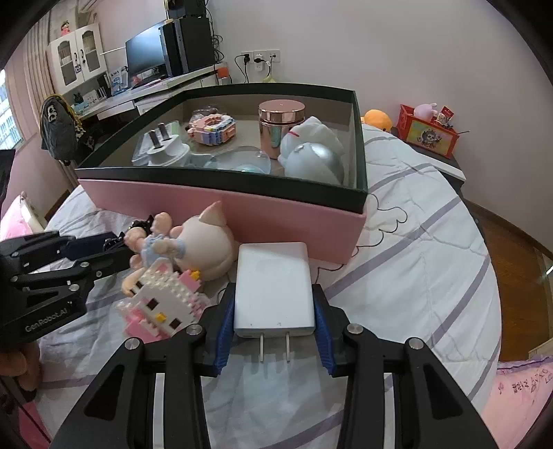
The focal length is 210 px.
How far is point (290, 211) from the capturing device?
112 millimetres

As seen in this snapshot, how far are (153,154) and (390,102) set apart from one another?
4.268 feet

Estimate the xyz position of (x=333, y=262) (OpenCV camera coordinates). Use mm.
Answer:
(39, 17, 134)

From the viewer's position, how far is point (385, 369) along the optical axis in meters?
0.06

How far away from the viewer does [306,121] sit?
6.23 inches

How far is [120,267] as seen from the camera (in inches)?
5.31

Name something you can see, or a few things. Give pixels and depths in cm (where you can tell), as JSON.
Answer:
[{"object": "pink box", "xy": [277, 214], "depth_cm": 11.6}, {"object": "monitor", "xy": [145, 55]}, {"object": "red box", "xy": [429, 131], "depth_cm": 76.5}, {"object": "white charger", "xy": [273, 276], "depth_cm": 10.9}, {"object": "pink pig figurine", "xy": [204, 242], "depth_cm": 11.4}]

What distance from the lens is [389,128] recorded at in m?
0.82

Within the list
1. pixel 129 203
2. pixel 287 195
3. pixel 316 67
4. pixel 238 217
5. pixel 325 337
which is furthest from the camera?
pixel 316 67

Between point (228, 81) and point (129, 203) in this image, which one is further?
point (228, 81)

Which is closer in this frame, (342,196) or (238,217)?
(342,196)

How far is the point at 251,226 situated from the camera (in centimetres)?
13.0

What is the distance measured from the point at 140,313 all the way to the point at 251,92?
12.35 inches

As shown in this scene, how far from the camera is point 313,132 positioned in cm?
15.0

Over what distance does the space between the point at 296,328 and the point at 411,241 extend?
0.11 m

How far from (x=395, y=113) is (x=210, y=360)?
1384mm

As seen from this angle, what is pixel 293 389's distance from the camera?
0.09m

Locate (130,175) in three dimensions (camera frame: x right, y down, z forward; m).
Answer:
(-0.106, -0.046, 0.130)
